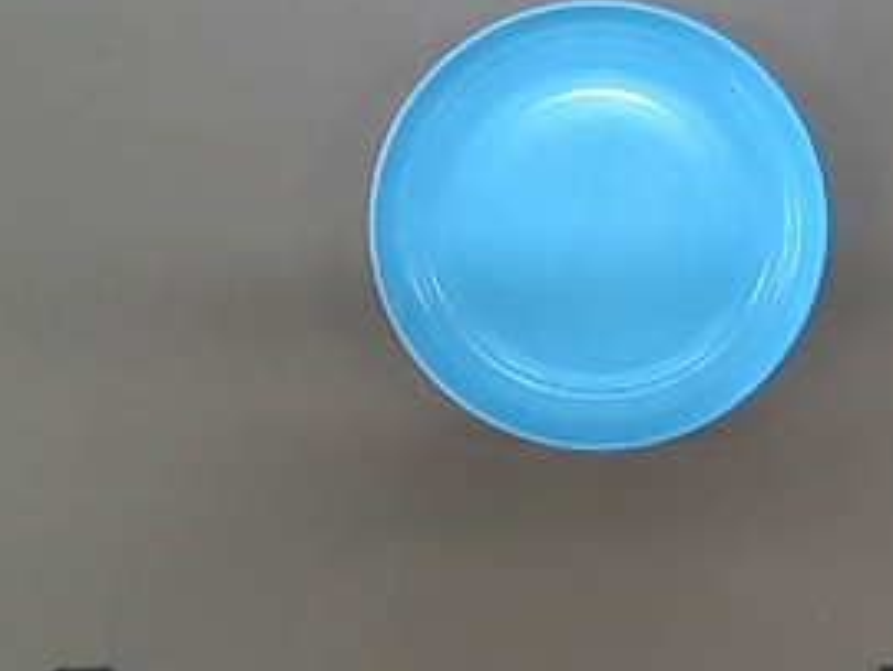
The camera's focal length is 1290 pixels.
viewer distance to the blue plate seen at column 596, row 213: 22.6 inches
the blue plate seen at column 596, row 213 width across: 7.7 inches
